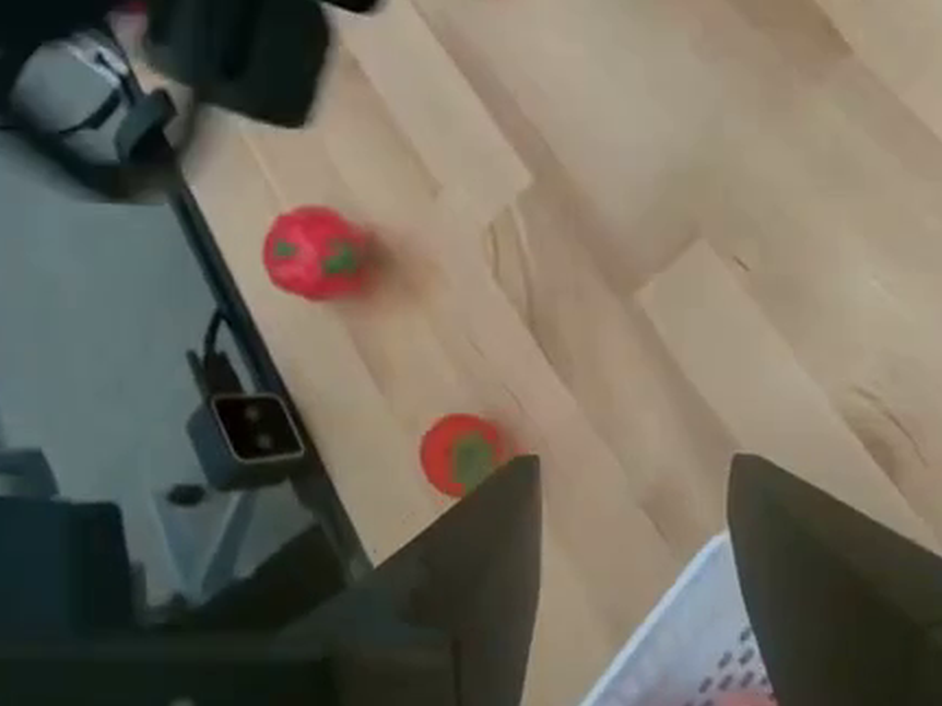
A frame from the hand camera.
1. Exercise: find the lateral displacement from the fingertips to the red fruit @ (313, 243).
left by 14.5 cm
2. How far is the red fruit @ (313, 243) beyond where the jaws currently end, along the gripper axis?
25.9 cm
